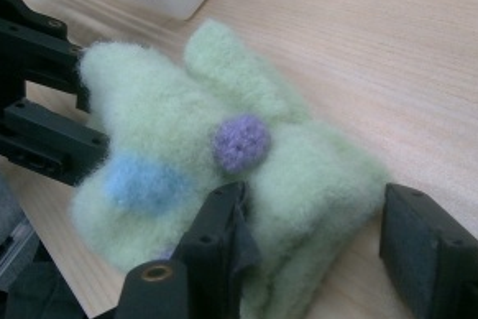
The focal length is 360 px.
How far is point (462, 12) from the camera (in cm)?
13.1
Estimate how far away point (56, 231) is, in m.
0.178
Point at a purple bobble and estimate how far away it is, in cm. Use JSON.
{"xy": [242, 135], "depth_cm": 9.5}
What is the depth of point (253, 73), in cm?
11.3
